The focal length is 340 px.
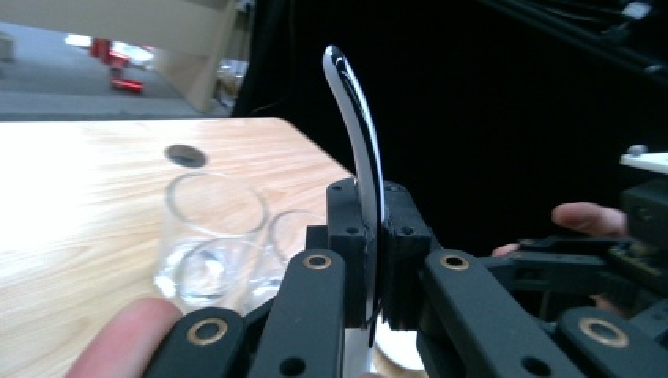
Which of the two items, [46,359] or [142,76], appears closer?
[46,359]

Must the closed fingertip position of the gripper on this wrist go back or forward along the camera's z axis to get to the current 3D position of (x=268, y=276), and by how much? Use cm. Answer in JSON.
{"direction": "forward", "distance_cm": 12.7}

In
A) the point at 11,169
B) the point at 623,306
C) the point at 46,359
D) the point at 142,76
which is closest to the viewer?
the point at 623,306

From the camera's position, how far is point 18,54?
1.643m

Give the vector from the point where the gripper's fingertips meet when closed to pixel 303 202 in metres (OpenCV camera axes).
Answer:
(-0.050, 0.011, 0.343)

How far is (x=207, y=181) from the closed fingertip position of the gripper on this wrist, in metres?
0.195

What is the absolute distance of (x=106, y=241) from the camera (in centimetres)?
28.1

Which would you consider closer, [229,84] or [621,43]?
[621,43]

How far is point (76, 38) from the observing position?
2.039m

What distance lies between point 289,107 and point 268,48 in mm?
270

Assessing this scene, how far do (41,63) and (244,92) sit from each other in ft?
3.486

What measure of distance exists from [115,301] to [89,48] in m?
2.334

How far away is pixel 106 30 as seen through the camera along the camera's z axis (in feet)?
4.482

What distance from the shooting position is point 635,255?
0.588 feet

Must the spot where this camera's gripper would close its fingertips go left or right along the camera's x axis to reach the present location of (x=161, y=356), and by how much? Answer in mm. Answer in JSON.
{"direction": "left", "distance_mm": 36}

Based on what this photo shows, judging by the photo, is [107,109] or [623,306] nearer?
[623,306]

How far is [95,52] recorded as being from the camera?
6.445ft

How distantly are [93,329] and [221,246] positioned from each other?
0.333ft

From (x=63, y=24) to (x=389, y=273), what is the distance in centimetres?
167.9

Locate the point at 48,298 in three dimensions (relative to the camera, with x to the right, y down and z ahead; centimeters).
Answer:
(-19.2, 7.4, 22.8)

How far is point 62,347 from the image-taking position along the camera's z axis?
0.210m

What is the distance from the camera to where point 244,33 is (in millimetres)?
1828

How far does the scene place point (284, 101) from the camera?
1575mm

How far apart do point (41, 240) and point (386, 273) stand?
0.963 feet

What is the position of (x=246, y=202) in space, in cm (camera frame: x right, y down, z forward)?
(-7.1, 1.1, 28.1)

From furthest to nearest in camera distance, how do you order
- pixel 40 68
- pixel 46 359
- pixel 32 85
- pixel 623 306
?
pixel 40 68, pixel 32 85, pixel 46 359, pixel 623 306

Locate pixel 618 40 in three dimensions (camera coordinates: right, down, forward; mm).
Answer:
(684, -357, 816)
